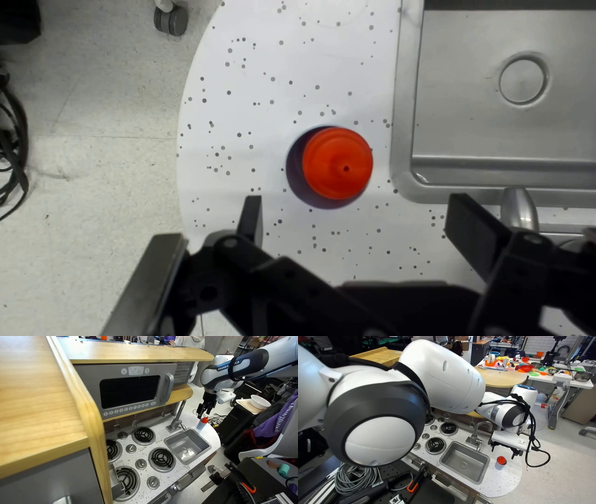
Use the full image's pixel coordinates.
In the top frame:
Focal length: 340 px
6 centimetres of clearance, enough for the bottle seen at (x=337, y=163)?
Yep.
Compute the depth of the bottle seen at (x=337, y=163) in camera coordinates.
Around 155 millimetres.
